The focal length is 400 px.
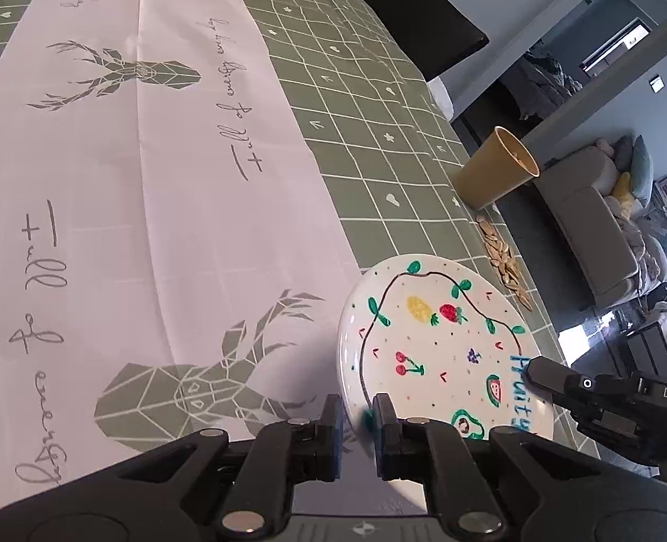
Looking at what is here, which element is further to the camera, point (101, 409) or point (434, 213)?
point (434, 213)

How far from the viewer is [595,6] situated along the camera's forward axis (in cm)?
377.4

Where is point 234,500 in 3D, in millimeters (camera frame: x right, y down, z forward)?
(-19, 41, 63)

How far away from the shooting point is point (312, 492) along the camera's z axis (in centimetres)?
19.8

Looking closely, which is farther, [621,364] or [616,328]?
[616,328]

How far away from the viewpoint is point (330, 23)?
1.792 feet

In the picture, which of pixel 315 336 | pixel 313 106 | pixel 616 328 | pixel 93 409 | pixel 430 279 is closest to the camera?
pixel 93 409

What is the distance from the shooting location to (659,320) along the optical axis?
2073 mm

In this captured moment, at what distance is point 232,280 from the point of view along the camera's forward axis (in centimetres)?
24.5

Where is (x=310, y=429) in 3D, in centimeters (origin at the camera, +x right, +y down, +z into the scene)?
(-0.7, 4.4, 10.6)

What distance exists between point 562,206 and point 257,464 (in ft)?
8.813

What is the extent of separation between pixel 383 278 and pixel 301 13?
0.517 meters

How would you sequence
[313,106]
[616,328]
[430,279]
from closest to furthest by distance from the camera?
[430,279], [313,106], [616,328]

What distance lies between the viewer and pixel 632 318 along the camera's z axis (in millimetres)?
2666

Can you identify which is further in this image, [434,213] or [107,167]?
[434,213]

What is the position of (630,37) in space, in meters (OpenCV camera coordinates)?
(3.987, -3.425, 3.752)

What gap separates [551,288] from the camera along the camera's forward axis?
207.1 cm

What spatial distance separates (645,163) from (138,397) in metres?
3.134

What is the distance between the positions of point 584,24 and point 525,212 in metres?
4.120

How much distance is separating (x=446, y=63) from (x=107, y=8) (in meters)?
0.513

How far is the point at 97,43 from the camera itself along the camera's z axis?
0.289m

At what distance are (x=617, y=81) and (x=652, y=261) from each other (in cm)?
151.9

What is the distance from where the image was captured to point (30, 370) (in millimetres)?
155
